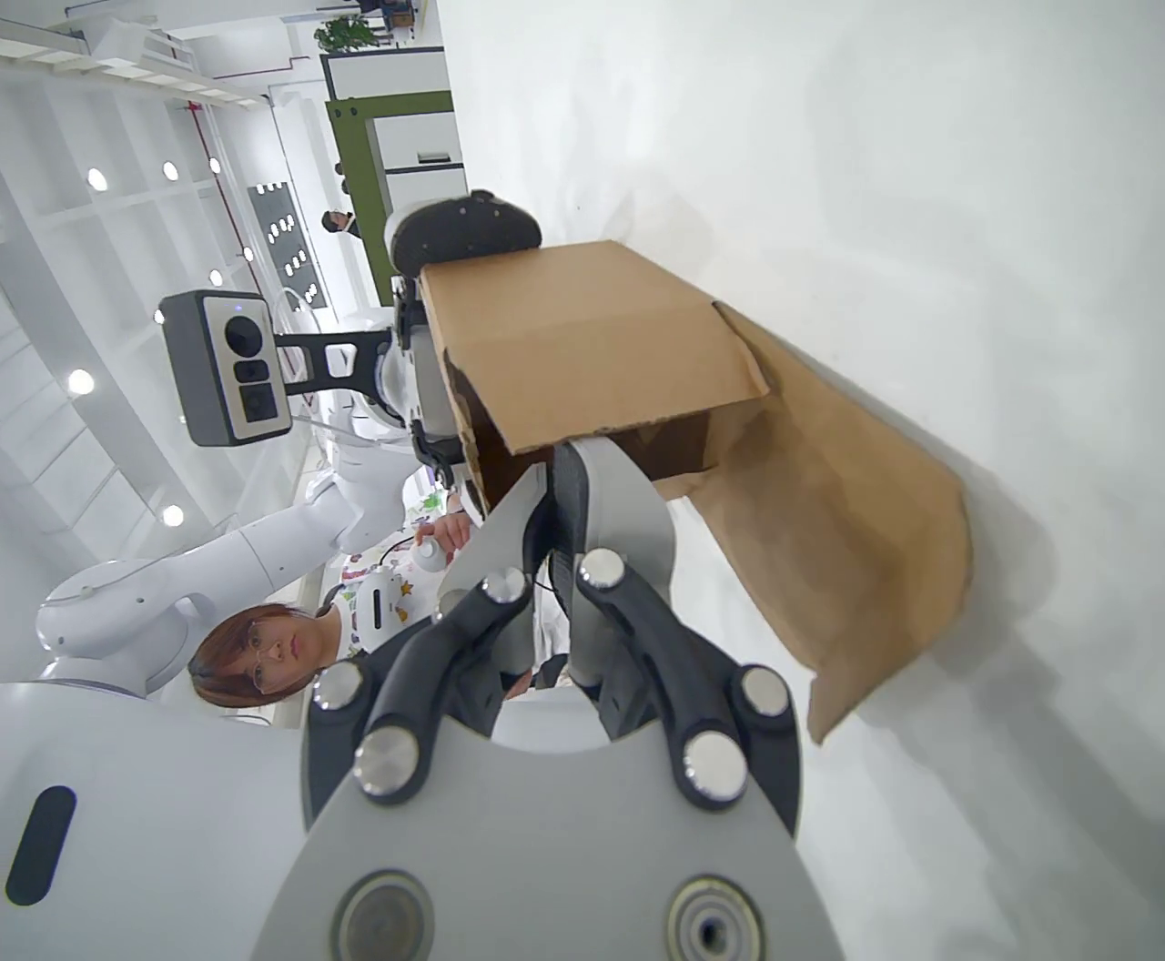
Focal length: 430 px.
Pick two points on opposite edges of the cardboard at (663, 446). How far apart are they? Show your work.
Real size ≈ 17.5 cm
Endpoints: (422, 276), (936, 638)
Size in pixels = √((936 − 422)² + (638 − 276)²) = 629 px
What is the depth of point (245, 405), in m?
0.188
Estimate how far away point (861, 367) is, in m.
0.085
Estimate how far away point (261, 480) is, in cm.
545.4
